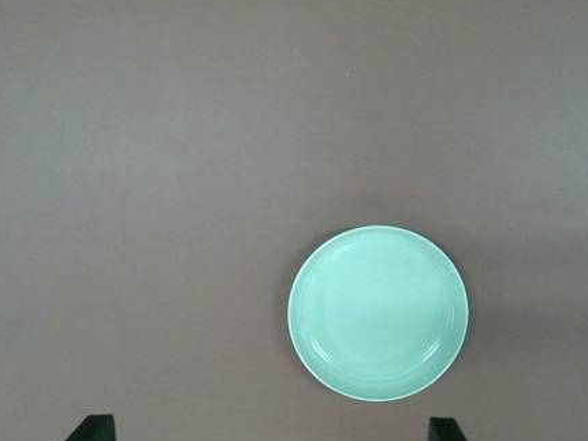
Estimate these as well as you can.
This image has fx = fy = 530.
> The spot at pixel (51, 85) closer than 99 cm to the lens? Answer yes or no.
Yes.
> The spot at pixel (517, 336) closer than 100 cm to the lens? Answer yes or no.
Yes.
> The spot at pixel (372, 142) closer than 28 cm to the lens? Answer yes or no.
No.
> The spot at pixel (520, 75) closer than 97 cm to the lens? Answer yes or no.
Yes.
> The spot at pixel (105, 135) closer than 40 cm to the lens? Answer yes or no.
No.
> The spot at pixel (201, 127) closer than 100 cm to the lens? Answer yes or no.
Yes.
